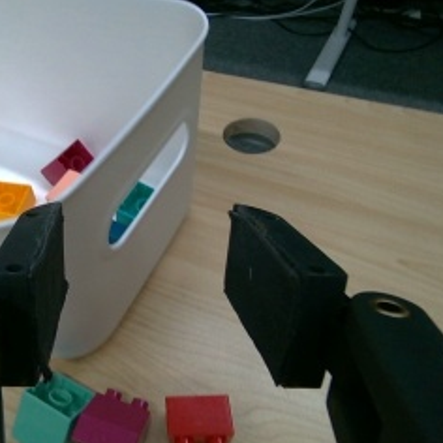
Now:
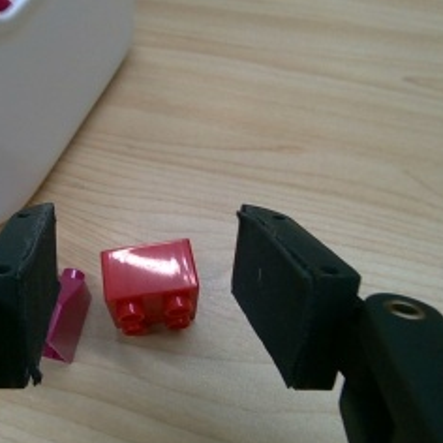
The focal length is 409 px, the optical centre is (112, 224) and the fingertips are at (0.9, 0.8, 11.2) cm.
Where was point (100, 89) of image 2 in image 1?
[165, 245]
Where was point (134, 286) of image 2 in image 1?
[188, 426]
